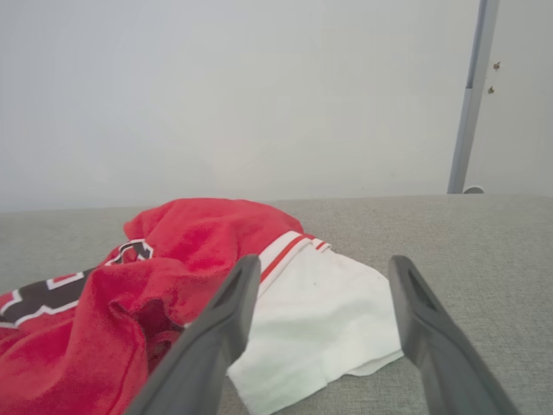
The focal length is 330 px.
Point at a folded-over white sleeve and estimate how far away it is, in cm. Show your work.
Location: (323, 335)
Edges: (283, 265), (329, 382)
Apparent size = √((329 - 283)² + (382 - 265)²) = 126 px
Real size ≈ 7.0 cm
Distance from the camera = focal length · real size / apparent size = 330 · 7.0 / 126 = 18.3 cm
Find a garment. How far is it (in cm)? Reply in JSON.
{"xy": [70, 339], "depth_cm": 13.0}
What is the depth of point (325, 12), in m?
0.433
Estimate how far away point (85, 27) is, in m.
0.429
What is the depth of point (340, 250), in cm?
28.3
